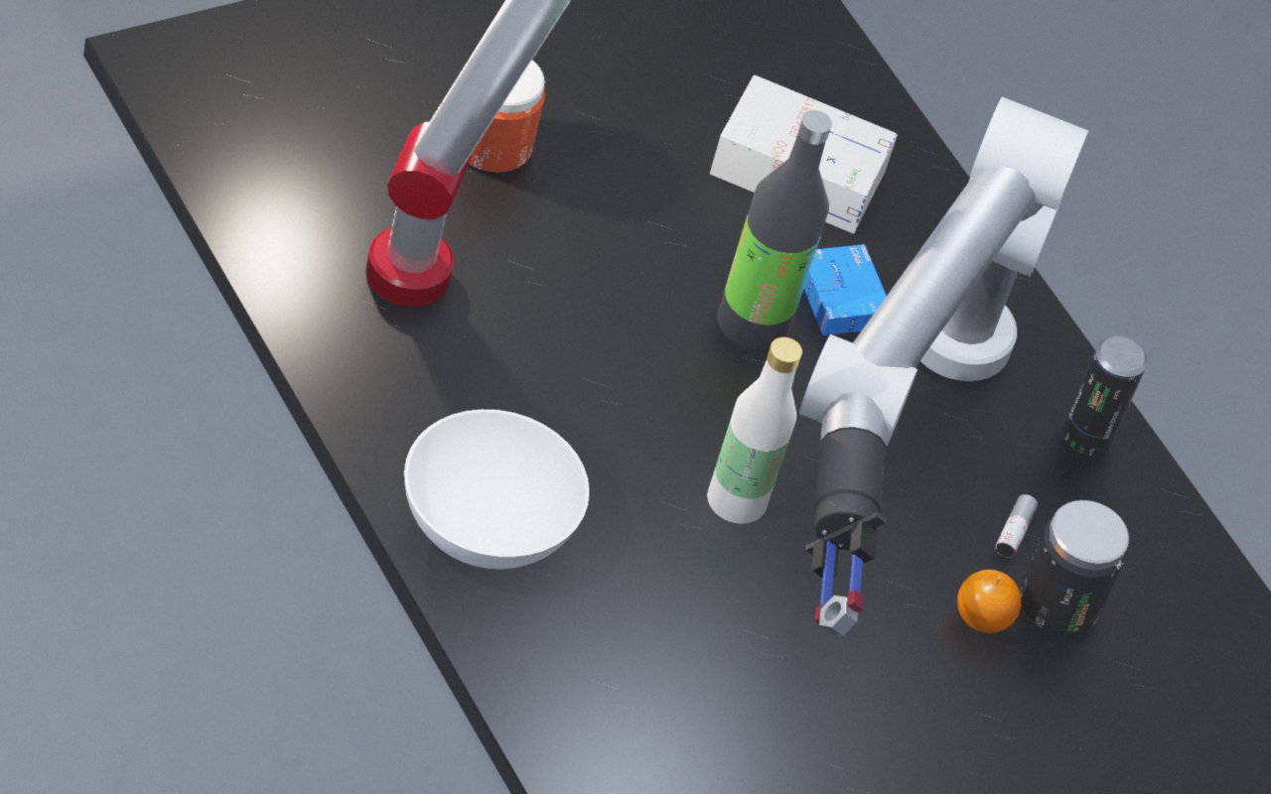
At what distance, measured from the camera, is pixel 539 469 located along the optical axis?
3.829 meters

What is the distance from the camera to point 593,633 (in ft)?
12.304

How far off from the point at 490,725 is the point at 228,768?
965mm

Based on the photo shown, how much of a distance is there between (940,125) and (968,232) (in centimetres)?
163.8

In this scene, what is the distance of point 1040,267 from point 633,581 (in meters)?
1.644

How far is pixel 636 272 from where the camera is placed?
4057mm

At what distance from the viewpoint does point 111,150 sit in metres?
5.137

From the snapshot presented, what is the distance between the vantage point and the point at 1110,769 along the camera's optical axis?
3.759 metres

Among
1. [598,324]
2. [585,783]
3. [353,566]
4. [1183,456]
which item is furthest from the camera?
[1183,456]

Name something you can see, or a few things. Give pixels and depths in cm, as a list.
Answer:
- box (773, 138): 413.1 cm
- battery (1016, 526): 390.4 cm

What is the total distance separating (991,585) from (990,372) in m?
0.316

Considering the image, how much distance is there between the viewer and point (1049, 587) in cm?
380.7

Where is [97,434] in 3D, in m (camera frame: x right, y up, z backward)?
(-0.660, -0.046, -4.834)

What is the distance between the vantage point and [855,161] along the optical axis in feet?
13.555

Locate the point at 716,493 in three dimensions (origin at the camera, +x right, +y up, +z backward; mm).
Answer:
(79, -95, -3858)

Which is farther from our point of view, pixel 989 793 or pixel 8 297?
pixel 8 297

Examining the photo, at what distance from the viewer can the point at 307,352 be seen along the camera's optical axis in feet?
12.821

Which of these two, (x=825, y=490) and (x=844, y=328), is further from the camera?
(x=844, y=328)
